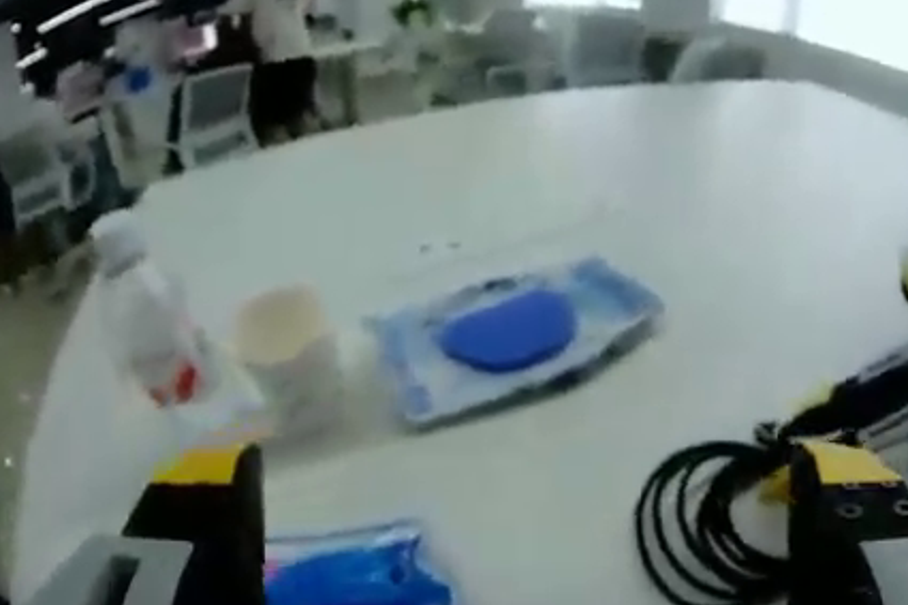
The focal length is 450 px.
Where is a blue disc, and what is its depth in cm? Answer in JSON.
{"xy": [520, 332], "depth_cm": 34.1}
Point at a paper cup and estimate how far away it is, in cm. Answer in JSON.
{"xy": [283, 338], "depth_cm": 23.9}
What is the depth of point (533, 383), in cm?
29.8
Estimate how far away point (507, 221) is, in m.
0.516
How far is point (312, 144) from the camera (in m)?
0.822
